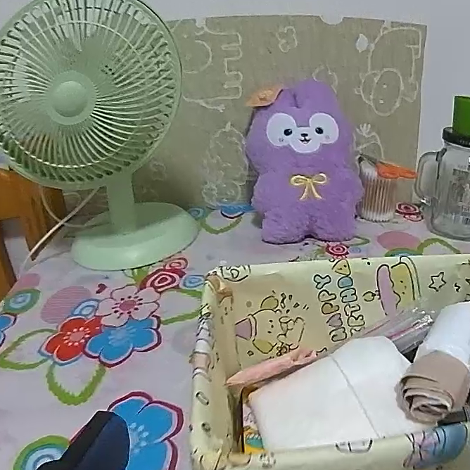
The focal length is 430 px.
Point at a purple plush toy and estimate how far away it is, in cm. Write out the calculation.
Position in the image: (300, 140)
Endpoints: (256, 168), (354, 156)
Apparent span = √((354 - 256)² + (168 - 156)²) = 99 px
Physical span ≈ 12.5 cm
Distance from the camera = focal length × physical span / apparent span = 430 × 12.5 / 99 = 54.3 cm
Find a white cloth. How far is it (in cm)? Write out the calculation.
Position in the image: (343, 397)
Endpoints: (252, 411), (397, 382)
Apparent span = √((397 - 252)² + (411 - 382)²) = 148 px
Physical span ≈ 7.8 cm
Distance from the camera = focal length × physical span / apparent span = 430 × 7.8 / 148 = 22.7 cm
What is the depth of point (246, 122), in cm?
58.1
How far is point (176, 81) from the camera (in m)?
0.38
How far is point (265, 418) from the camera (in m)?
0.22
